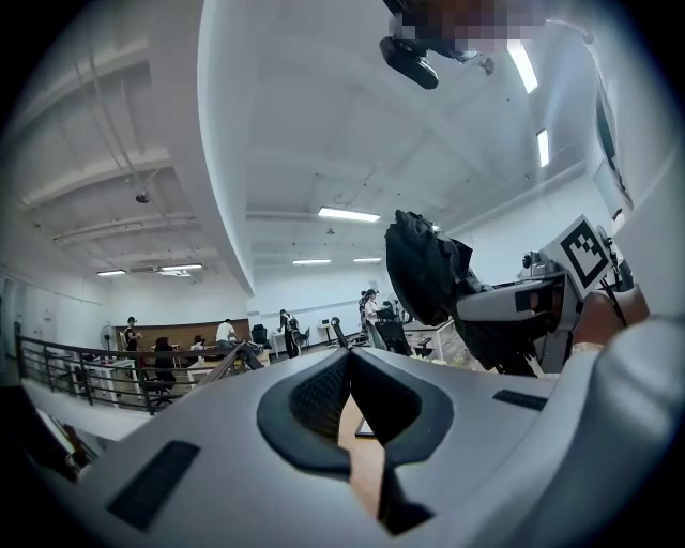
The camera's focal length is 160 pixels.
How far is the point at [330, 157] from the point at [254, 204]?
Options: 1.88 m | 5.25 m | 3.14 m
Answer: 1.88 m
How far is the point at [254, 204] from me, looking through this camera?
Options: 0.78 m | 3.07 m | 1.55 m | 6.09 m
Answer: 3.07 m
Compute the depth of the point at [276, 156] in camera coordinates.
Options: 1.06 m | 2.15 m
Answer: 2.15 m
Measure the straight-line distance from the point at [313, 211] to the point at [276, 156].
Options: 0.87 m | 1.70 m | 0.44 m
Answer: 1.70 m
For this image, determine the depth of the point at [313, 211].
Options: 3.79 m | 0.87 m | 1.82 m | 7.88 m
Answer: 3.79 m
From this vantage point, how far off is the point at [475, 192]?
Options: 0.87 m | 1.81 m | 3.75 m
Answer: 3.75 m
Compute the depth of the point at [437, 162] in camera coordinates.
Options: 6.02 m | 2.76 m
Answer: 2.76 m
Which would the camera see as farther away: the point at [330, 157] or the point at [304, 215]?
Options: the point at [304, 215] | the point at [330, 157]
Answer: the point at [304, 215]
